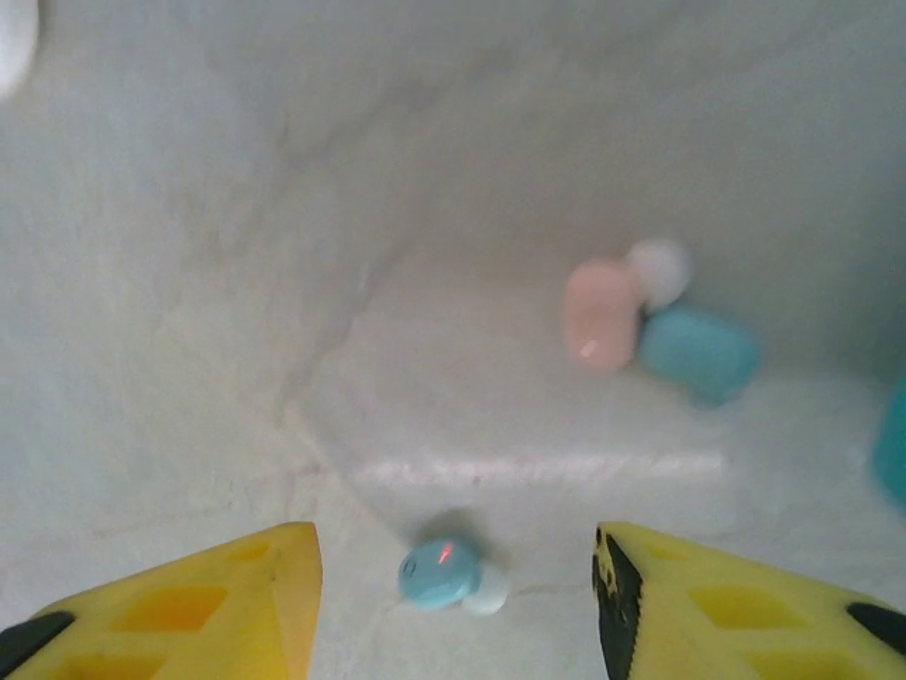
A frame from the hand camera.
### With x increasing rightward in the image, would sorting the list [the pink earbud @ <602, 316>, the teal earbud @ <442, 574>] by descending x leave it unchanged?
Yes.

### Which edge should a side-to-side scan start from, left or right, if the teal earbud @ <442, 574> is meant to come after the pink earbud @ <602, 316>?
Right.

